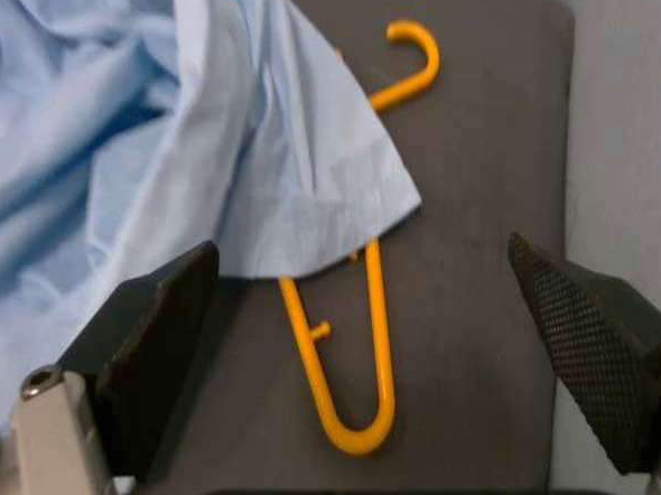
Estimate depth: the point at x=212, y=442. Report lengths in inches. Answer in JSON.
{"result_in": 9.6}
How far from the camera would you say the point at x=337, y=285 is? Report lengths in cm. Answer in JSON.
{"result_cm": 28.2}
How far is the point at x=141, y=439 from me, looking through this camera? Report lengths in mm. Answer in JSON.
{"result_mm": 80}
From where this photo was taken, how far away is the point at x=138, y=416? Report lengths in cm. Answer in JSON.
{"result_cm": 7.8}
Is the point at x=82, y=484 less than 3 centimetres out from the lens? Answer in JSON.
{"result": false}
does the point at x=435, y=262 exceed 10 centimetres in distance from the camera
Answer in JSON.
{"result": true}
